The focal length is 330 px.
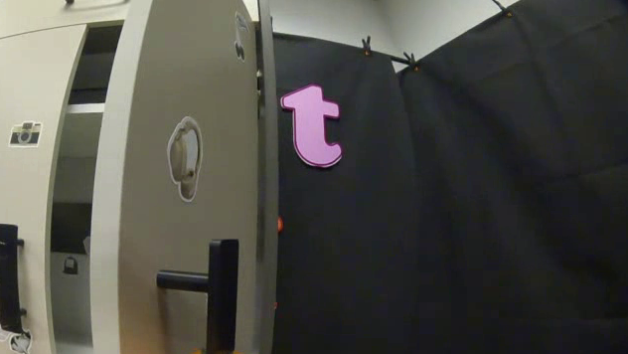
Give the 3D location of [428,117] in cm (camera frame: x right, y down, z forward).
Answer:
(47.5, -26.9, 121.4)

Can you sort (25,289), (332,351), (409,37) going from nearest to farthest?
(25,289) → (332,351) → (409,37)

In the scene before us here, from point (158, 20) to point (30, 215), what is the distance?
0.292 m

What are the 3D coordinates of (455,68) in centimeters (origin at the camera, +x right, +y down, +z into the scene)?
(58.8, -47.8, 110.3)

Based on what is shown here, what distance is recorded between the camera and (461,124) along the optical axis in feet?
3.476

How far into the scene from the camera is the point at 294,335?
83.6 cm

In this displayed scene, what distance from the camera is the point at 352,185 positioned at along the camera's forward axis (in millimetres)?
1054

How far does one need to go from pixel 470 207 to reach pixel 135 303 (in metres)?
1.034

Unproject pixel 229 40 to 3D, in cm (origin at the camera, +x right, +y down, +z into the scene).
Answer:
(-7.6, -16.1, 29.2)

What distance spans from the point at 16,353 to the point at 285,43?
4.225 ft

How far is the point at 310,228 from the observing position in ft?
3.127

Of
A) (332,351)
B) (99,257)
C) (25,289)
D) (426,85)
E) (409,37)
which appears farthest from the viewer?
(409,37)

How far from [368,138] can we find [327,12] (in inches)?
60.02

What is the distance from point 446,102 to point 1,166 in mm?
1303

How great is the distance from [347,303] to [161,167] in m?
0.913

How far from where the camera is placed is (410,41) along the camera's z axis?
6.673 feet

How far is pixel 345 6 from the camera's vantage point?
2.193 meters

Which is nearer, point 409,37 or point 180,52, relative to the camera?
point 180,52

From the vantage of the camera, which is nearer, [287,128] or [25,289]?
[25,289]

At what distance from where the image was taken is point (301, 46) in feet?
3.839

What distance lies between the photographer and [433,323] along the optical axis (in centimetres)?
91.2

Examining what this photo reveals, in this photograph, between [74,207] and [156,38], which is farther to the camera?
[74,207]

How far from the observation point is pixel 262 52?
15.07 inches
